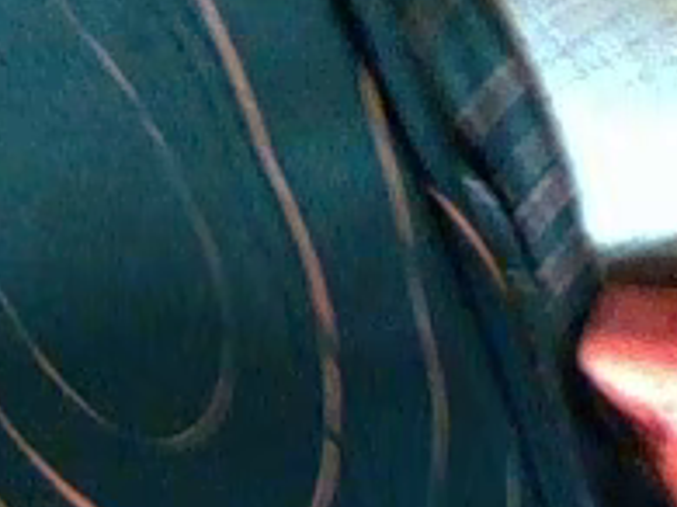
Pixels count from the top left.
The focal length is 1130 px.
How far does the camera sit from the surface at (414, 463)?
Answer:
Its depth is about 176 millimetres.
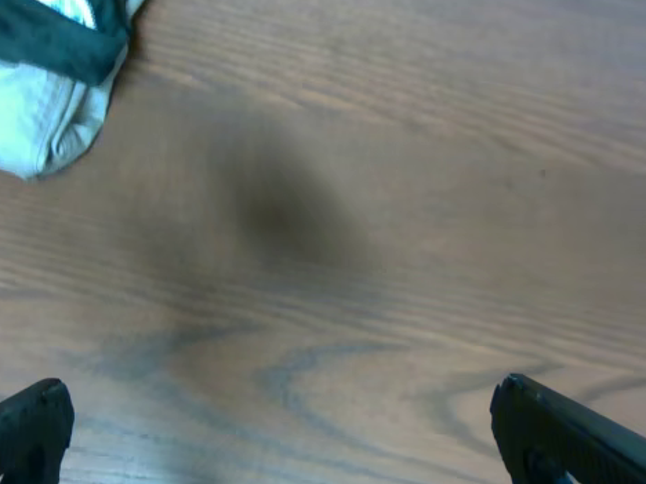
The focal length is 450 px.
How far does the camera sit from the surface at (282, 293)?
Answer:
Its depth is about 312 millimetres.
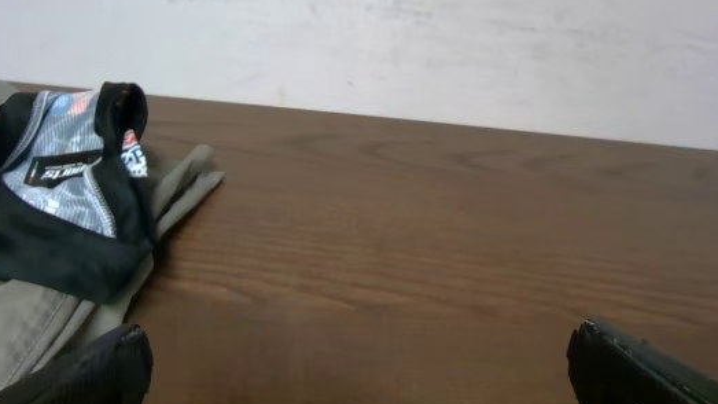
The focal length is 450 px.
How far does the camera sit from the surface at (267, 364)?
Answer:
Its depth is about 277 millimetres.
